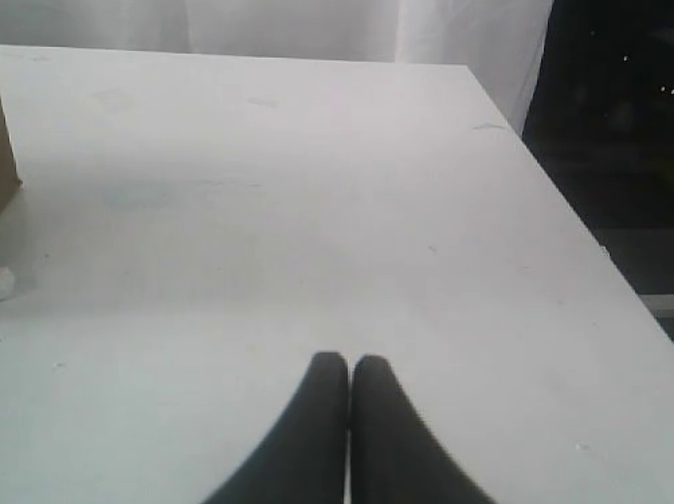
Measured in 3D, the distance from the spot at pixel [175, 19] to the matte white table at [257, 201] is 38.3 centimeters.
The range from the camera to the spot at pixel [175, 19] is 75.7 centimeters.
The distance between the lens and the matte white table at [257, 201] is 47.9 centimeters.
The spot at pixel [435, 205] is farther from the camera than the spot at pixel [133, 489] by 19.7 centimeters.
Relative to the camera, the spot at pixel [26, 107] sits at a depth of 58.7 centimeters.
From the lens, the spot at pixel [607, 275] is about 42.6 centimeters away.
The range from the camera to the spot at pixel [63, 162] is 51.0 centimeters.
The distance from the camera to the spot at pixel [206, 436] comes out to 31.3 centimeters.
